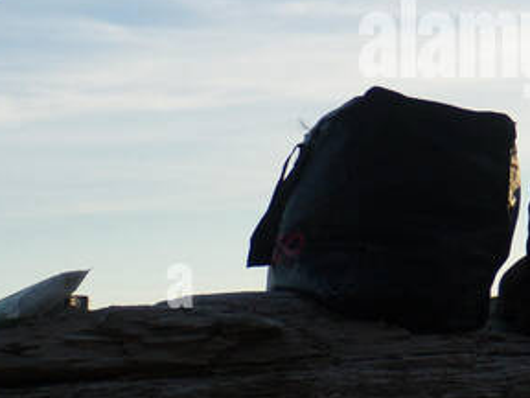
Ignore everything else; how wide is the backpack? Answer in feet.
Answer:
1.3
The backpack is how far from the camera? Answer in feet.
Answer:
8.5
